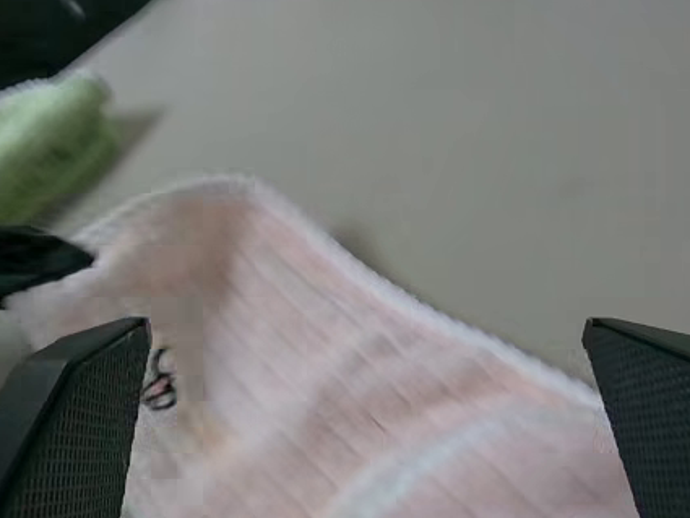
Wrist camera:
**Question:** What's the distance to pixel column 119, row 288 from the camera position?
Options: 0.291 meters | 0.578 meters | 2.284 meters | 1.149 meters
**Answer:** 0.291 meters

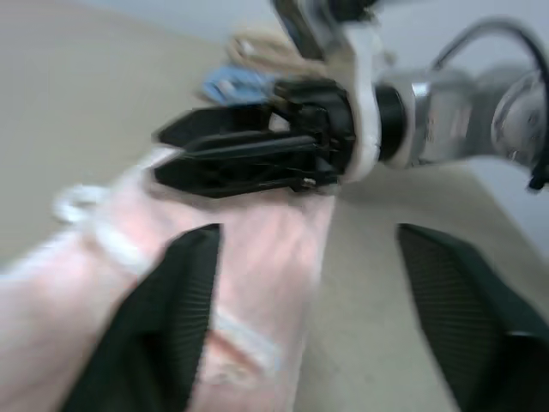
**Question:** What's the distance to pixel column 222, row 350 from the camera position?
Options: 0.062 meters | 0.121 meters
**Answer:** 0.121 meters

